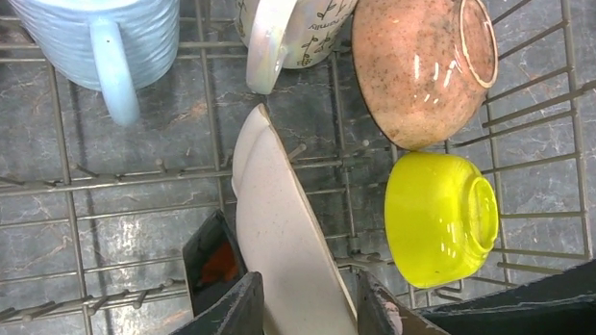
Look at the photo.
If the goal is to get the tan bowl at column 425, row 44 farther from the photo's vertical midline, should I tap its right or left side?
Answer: left
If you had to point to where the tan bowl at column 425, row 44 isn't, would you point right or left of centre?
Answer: left
